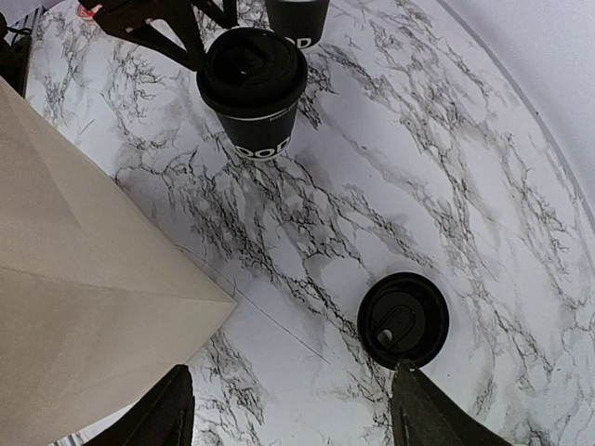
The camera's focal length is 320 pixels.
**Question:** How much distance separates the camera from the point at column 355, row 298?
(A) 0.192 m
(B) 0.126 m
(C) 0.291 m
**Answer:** C

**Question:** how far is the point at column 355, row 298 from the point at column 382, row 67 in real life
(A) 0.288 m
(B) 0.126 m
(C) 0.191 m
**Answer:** A

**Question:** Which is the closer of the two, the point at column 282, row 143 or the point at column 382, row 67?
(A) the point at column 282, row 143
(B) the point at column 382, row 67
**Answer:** A

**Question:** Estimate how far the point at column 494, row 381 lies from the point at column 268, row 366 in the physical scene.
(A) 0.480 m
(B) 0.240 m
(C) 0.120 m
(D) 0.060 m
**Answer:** B

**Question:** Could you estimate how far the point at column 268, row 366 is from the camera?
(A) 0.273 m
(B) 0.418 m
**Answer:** A

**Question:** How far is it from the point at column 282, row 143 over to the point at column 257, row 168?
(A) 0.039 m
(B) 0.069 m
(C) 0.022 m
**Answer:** A

